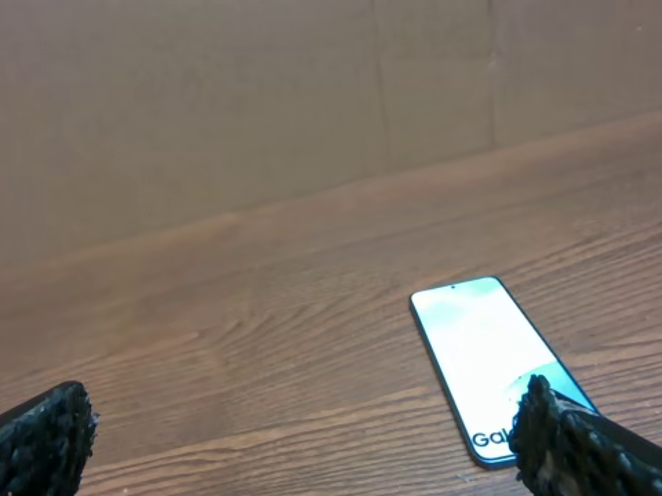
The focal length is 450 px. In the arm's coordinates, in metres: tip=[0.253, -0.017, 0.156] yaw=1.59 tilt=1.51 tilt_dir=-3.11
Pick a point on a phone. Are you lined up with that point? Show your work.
Phone: at (490, 350)
Where the gripper would land, going straight down: below the picture
Offset right in the picture ≈ 0.095 m
Offset up in the picture ≈ 0.165 m
Picture right, in the arm's axes = (cos(yaw), sin(yaw)) = (cos(1.59), sin(1.59)) = (-0.019, 1.000)
Picture up, in the arm's axes = (-sin(yaw), cos(yaw)) = (-1.000, -0.019)
Move = offset right × picture right + offset up × picture up = 0.095 × (-0.019, 1.000) + 0.165 × (-1.000, -0.019) = (-0.167, 0.092) m
New position = tip + move = (0.253, -0.017) + (-0.167, 0.092) = (0.086, 0.075) m
Distance to move = √((-0.167)² + 0.092²) = 0.191 m
Lined up (within 0.02 m)? 0.191 ≥ 0.02, so no
